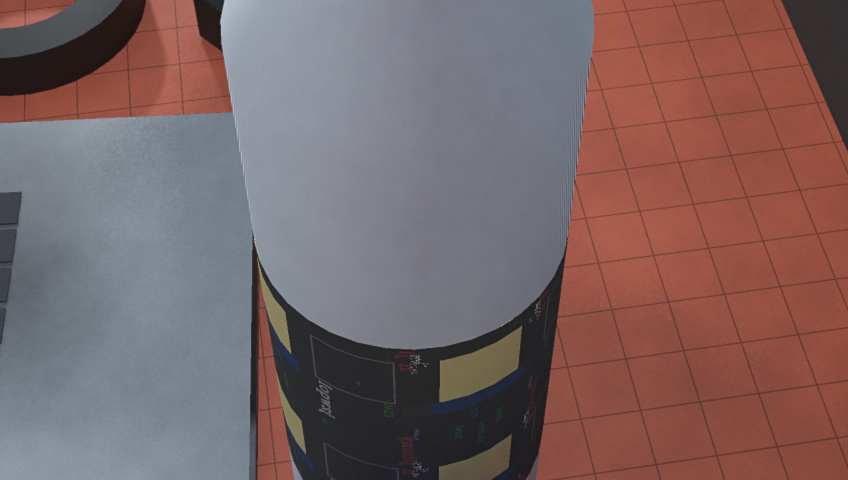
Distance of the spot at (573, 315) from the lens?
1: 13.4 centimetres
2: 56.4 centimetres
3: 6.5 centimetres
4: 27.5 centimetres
2
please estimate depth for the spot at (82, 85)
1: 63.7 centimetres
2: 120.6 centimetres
1
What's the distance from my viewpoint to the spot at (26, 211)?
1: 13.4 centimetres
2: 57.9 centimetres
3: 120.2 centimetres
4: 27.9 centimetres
2
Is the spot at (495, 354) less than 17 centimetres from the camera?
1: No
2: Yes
1
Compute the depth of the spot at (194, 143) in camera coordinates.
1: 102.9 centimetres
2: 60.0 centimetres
2
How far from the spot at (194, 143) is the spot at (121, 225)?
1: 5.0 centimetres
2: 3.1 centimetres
1
